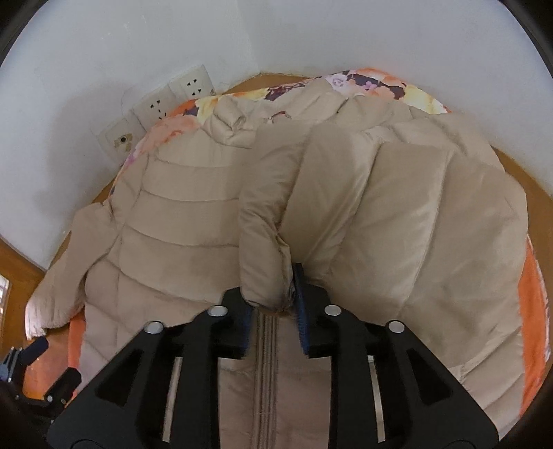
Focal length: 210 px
Which would the camera see as farther away: pixel <112, 149> or pixel <297, 268>?
Answer:
pixel <112, 149>
Checking: how far is pixel <226, 111> from my camera right now (centimetres)?
Answer:
24.9
Pixel <115, 94> or pixel <382, 301>: which one is nearer the camera?
Answer:
pixel <382, 301>
